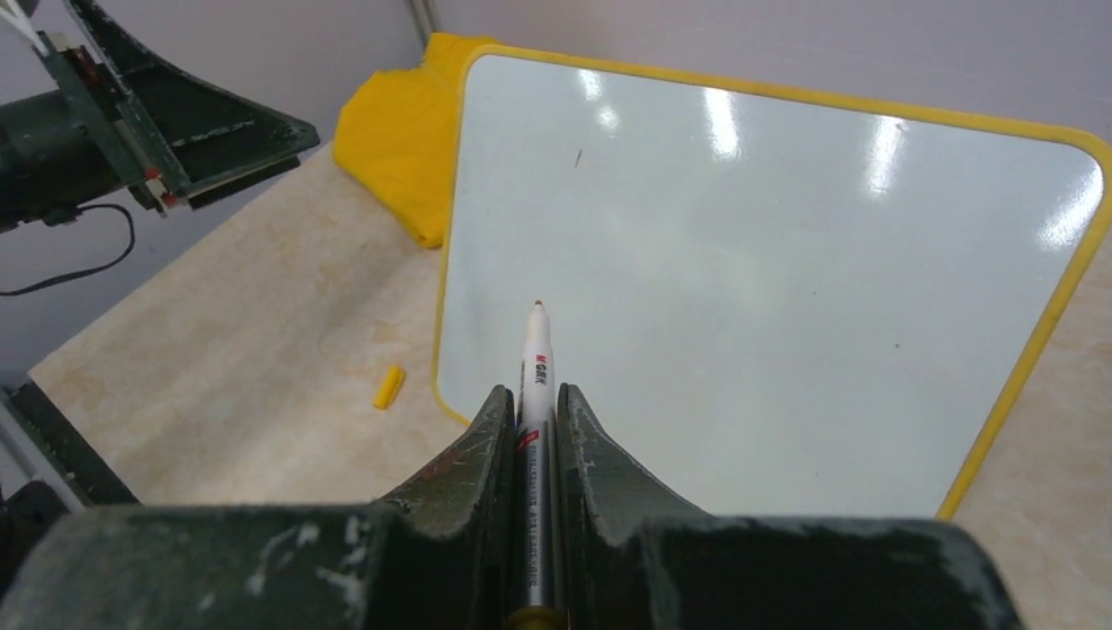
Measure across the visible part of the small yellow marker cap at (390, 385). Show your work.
Physical size ≈ 4.1 cm
Opposite edges: (379, 408), (400, 367)
Size in pixels = √((400 − 379)² + (408 − 367)²) = 46 px
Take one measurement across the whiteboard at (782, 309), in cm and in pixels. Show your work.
Physical size ≈ 34.0 cm
Opposite edges: (446, 251), (1021, 351)
Size in pixels = √((1021 − 446)² + (351 − 251)²) = 584 px
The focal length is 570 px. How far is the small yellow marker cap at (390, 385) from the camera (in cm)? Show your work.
Distance from the camera = focal length × physical size / size in pixels = 570 × 4.1 / 46 = 50.8 cm
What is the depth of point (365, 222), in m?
0.666
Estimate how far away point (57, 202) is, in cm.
30.2
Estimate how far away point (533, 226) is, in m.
0.376
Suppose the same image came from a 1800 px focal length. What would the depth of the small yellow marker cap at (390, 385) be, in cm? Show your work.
Distance from the camera = focal length × physical size / size in pixels = 1800 × 4.1 / 46 = 160.4 cm
